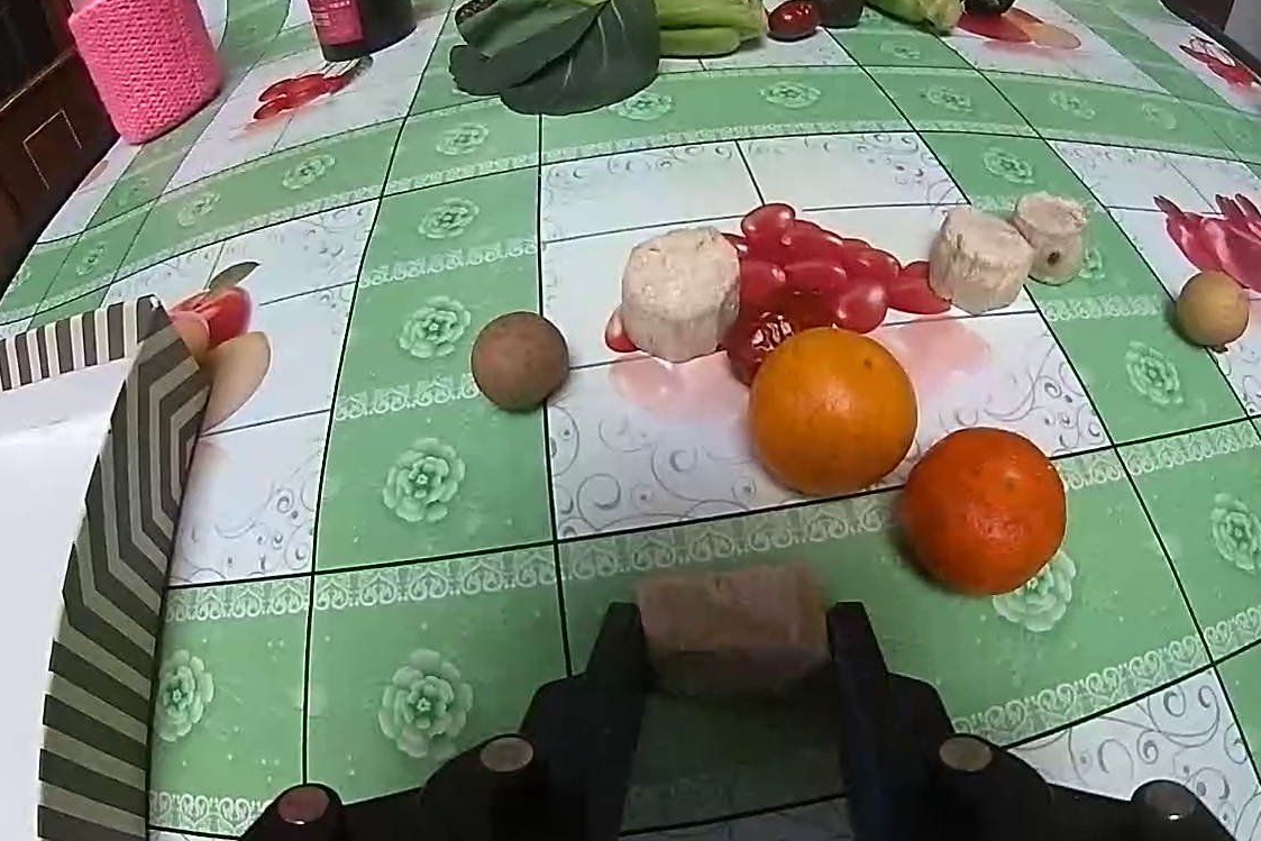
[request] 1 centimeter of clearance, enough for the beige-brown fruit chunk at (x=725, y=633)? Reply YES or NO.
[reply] NO
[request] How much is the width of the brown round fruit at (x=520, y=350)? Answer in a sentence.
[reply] My estimate is 2.2 centimeters.
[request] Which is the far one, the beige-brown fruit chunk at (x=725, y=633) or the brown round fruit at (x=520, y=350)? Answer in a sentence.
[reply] That would be the brown round fruit.
